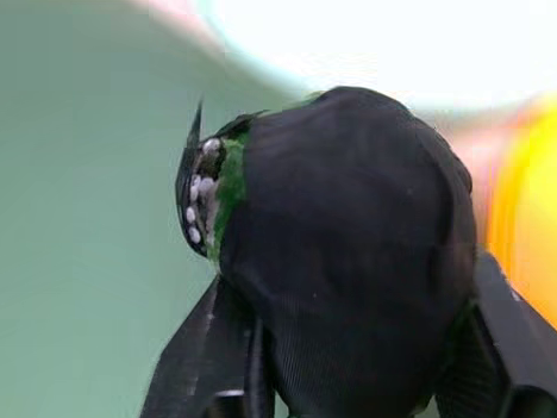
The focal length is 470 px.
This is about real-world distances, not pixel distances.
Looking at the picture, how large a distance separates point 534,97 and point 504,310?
0.455 feet

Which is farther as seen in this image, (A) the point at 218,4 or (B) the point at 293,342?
(A) the point at 218,4

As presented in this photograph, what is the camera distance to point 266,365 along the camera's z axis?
6.4 centimetres

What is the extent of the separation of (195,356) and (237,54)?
0.534 feet

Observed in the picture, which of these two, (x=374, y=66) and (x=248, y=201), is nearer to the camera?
(x=248, y=201)

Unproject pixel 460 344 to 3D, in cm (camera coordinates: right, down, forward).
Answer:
(2.6, 2.0, 6.6)

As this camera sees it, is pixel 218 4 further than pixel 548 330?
Yes

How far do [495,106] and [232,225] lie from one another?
146 mm

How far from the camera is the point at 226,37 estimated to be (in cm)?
20.6

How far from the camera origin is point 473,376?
63mm

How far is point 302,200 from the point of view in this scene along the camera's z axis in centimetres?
6.1

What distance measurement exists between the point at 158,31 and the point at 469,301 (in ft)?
0.620

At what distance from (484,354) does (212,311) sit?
37 millimetres

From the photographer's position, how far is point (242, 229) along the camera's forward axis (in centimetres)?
6.3

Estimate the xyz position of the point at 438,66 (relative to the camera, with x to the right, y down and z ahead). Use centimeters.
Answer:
(6.6, -5.9, 19.3)

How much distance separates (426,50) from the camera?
0.200m

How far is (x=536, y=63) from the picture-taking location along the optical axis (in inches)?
7.34

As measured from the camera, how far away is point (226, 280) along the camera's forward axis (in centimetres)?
6.8

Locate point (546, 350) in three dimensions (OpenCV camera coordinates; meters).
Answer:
(0.035, 0.019, 0.060)

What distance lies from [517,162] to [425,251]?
111 millimetres

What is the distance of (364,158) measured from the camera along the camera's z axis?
6.2cm
